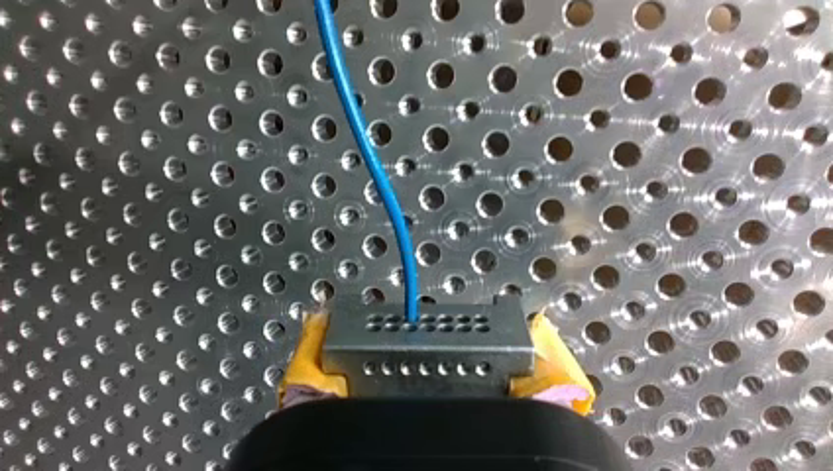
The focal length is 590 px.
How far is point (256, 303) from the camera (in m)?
0.235
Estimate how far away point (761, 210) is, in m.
0.180
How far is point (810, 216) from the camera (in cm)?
17.7
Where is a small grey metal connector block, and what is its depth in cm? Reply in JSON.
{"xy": [454, 356], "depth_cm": 11.6}
